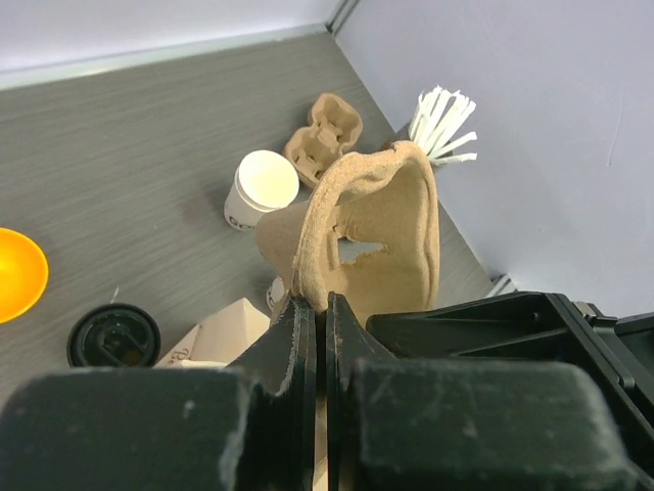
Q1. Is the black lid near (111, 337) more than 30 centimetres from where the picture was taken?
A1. yes

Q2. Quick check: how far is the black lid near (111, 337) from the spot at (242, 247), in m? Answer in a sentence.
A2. Measured point to point, the black lid near (111, 337) and the spot at (242, 247) are 0.269 metres apart.

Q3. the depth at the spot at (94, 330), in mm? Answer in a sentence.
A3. The distance between the lens and the spot at (94, 330) is 405 millimetres.

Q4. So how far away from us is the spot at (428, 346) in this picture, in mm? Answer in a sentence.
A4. In camera coordinates, the spot at (428, 346) has a depth of 165 millimetres.

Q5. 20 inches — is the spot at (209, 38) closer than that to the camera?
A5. no

